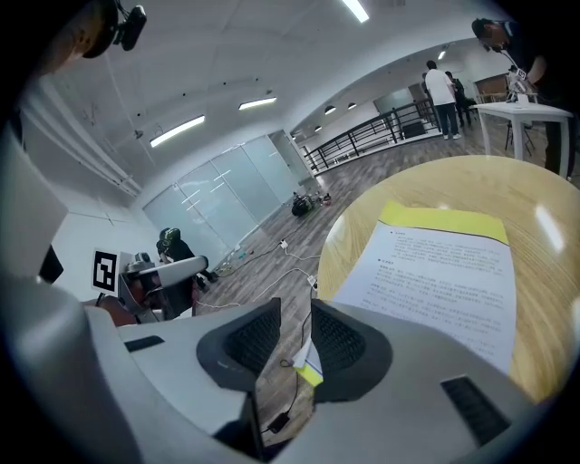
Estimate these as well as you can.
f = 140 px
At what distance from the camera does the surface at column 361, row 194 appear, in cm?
197
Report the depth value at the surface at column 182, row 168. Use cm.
276
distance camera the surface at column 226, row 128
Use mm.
3291
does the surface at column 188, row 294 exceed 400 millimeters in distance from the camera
Nope
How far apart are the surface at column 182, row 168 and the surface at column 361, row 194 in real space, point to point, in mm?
4126
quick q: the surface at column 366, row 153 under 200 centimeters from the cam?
Nope
